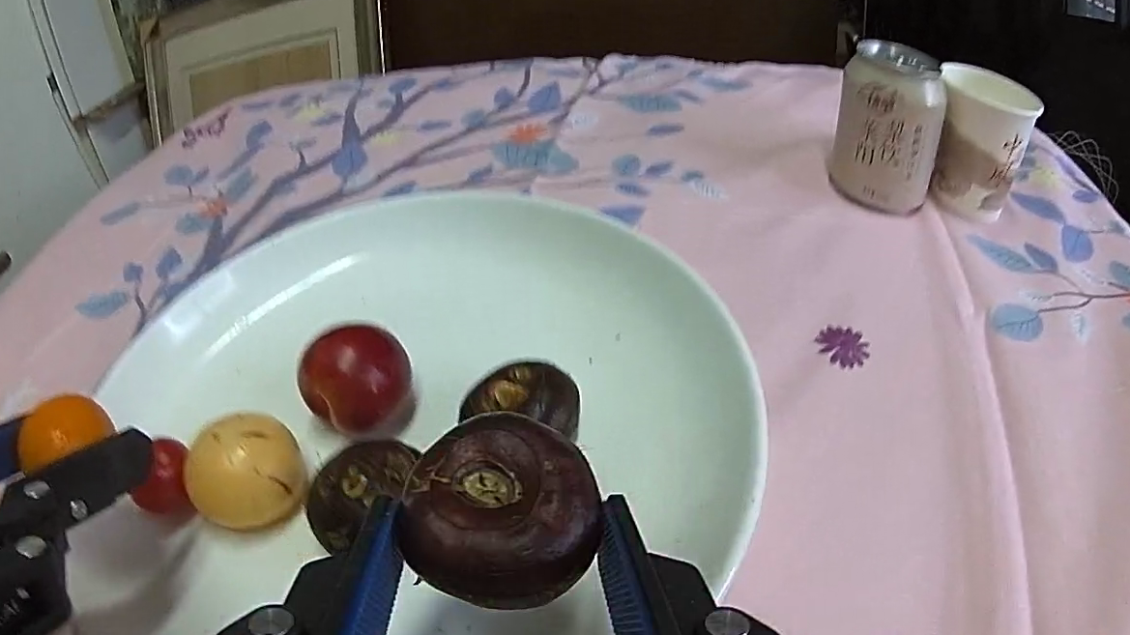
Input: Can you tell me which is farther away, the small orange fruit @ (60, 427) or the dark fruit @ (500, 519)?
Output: the small orange fruit
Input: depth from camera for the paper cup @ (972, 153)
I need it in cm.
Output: 24.9 cm
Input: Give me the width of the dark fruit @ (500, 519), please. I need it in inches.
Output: 1.5 in
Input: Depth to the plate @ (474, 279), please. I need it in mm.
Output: 267 mm
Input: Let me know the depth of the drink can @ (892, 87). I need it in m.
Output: 0.241 m
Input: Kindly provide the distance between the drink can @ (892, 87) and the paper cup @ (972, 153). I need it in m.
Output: 0.070 m
